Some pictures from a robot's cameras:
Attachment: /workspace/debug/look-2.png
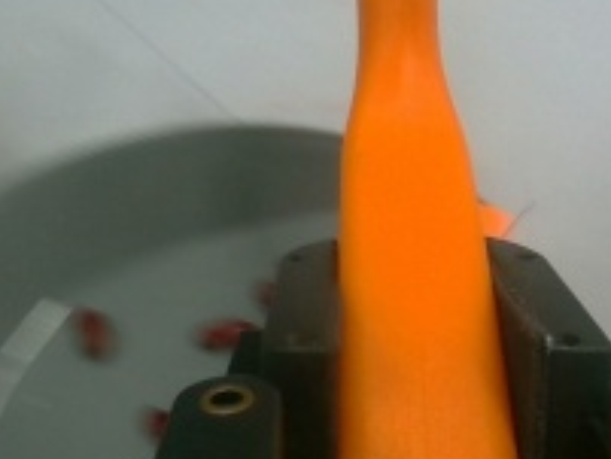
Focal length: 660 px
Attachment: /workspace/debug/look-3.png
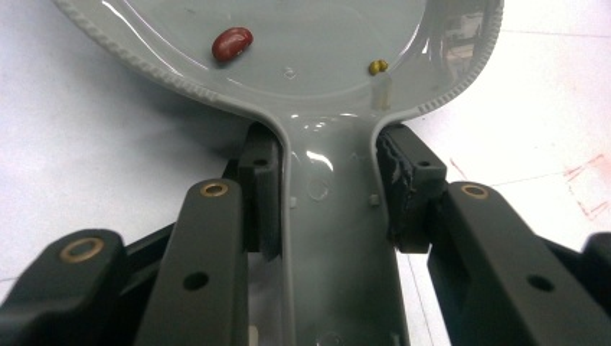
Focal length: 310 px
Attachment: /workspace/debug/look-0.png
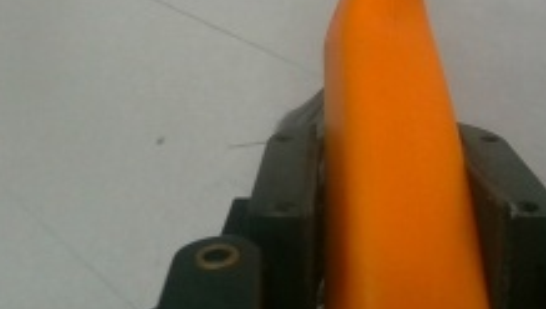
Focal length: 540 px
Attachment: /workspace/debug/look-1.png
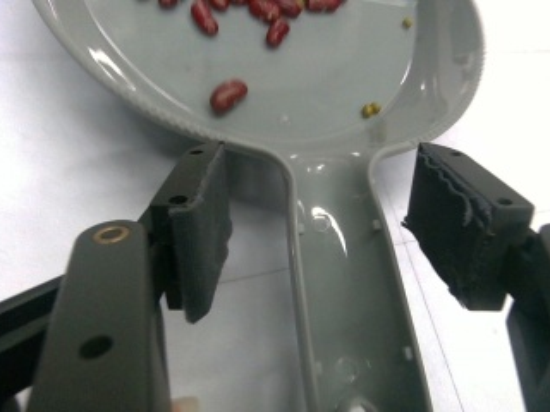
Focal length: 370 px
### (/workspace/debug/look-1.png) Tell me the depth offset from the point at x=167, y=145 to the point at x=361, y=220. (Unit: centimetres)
-5 centimeters

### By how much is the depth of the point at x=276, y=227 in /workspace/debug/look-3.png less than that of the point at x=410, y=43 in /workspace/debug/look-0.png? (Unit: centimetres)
3 centimeters

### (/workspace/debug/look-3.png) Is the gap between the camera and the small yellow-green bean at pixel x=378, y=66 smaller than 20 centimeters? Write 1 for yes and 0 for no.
1

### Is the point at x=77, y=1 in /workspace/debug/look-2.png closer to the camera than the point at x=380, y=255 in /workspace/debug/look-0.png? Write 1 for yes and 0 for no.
0

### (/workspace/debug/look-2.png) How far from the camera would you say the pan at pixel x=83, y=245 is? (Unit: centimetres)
20 centimeters

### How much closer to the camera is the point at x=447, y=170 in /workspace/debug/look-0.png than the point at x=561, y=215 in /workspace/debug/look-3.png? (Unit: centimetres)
7 centimeters

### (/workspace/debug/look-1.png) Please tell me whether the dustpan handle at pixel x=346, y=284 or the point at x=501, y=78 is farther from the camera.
the point at x=501, y=78

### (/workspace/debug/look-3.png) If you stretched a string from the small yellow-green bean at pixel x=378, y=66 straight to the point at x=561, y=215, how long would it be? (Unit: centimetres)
12 centimeters

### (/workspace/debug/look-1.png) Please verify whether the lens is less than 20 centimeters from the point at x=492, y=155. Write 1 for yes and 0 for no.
1

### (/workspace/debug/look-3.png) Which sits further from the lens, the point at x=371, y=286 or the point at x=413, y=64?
the point at x=413, y=64

